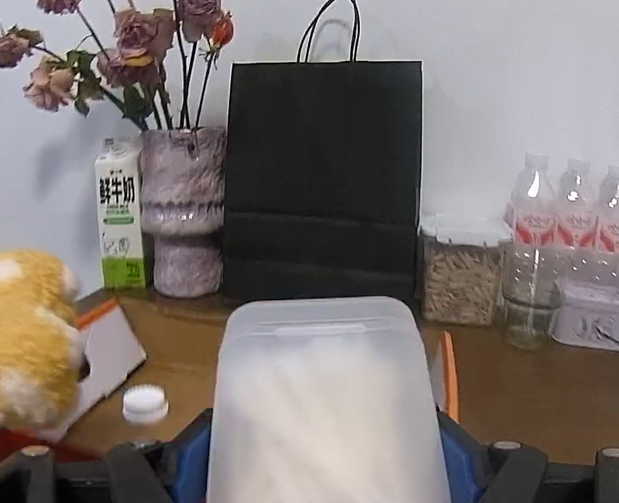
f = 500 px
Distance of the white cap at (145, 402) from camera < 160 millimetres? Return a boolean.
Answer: False
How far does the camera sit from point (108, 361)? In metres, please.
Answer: 0.442 metres from the camera.
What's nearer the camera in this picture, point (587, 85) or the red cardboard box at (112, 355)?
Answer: The red cardboard box at (112, 355), it seems.
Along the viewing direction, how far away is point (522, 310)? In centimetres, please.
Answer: Around 56.1 centimetres.
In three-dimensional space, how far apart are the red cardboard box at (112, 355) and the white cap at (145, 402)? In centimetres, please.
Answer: I get 8.1 centimetres.
